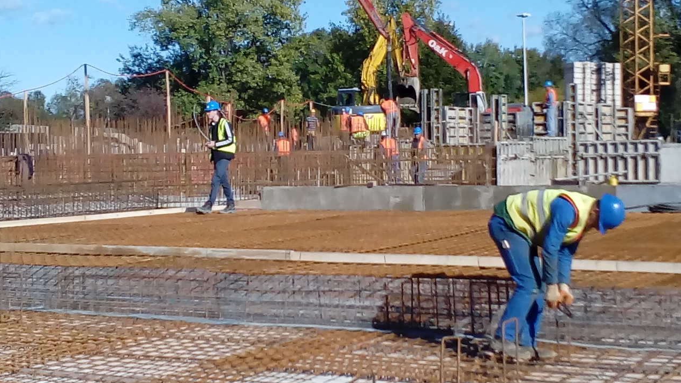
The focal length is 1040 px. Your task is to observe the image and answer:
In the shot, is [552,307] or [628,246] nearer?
[552,307]

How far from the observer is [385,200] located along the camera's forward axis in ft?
50.0

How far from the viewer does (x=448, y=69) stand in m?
50.9

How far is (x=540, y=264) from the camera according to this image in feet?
18.7

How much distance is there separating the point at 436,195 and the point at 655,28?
2726cm

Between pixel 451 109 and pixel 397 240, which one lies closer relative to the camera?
pixel 397 240

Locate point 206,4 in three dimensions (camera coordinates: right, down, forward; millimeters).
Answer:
(-5730, -7992, 44090)

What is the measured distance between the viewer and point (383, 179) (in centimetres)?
1775

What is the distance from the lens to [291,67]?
43.8m

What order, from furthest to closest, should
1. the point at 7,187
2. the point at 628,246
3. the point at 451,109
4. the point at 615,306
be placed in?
1. the point at 451,109
2. the point at 7,187
3. the point at 628,246
4. the point at 615,306

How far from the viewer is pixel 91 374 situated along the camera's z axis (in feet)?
18.4

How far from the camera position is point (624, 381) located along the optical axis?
17.0 feet

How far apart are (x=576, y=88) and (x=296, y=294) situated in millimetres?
19979

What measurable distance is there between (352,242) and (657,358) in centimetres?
458

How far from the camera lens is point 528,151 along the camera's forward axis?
18.5 meters

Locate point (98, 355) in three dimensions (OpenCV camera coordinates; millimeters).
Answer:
(-1432, 973, 6128)

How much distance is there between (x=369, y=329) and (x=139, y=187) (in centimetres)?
964

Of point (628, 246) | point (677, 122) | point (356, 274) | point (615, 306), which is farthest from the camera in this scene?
point (677, 122)

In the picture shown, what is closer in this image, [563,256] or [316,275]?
[563,256]

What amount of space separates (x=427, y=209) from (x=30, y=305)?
8105 mm

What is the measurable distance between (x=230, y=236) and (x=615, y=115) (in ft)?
64.1

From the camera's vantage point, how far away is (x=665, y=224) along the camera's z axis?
11.9 m

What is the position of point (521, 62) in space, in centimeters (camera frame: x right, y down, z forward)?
(1220, -869, 6991)
